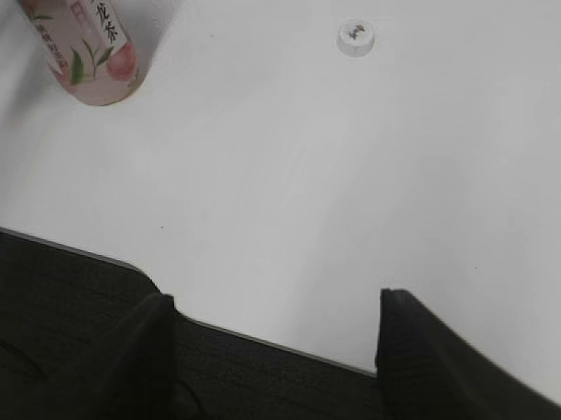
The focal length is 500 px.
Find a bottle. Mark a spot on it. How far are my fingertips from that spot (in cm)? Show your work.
Where the fingertips would meet: pixel (279, 328), depth ≈ 12.1 cm
Bottle: pixel (89, 48), depth ≈ 34.0 cm
Forward = object depth - fingertip depth = 34.0 - 12.1 = 21.9 cm
Right of the fingertips ≈ -13.1 cm
Down from the fingertips ≈ -14.5 cm
Total distance = √(forward² + right² + down²) = √(21.9² + (-13.1)² + (-14.5)²) = 29.4 cm
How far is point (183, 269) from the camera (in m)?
0.34
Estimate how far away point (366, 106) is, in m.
0.39
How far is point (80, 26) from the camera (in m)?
0.32
